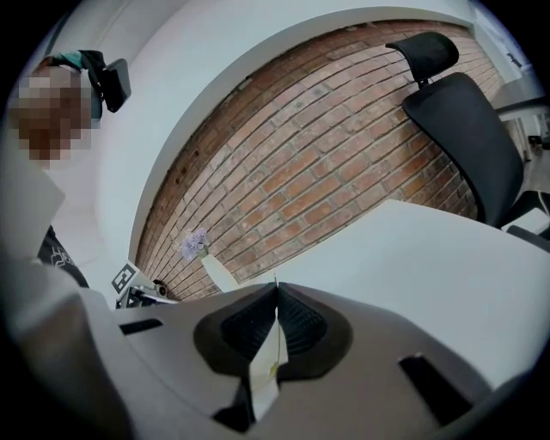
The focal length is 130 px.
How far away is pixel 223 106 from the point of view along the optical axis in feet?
1.435

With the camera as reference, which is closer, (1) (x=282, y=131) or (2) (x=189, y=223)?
(1) (x=282, y=131)

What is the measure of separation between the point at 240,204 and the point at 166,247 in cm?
72.5

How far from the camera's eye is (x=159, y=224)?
2.356 ft

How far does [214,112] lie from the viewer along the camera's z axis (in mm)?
452

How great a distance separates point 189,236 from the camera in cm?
44.8

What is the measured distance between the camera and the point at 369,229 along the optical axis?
32.2 cm

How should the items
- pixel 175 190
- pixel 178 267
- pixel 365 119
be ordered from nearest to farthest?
pixel 365 119, pixel 175 190, pixel 178 267

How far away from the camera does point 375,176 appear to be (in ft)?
1.241

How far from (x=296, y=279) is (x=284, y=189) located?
30.9 cm

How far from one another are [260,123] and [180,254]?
87.3cm

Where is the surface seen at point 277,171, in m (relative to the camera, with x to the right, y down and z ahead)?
(0.001, -0.177, 0.458)

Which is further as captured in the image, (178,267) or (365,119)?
(178,267)

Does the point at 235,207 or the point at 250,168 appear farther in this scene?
the point at 235,207

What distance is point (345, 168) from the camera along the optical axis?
0.399 m

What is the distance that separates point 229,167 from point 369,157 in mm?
530

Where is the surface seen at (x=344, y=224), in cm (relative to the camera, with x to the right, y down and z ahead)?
(24.6, 1.9, 44.4)

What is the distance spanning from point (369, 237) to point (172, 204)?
3.045ft

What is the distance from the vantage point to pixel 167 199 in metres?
0.641

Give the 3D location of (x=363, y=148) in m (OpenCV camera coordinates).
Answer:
(0.297, -0.246, 0.366)

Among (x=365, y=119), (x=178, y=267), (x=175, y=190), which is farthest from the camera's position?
(x=178, y=267)

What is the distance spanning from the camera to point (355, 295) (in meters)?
0.192

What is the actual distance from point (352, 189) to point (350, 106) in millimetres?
305
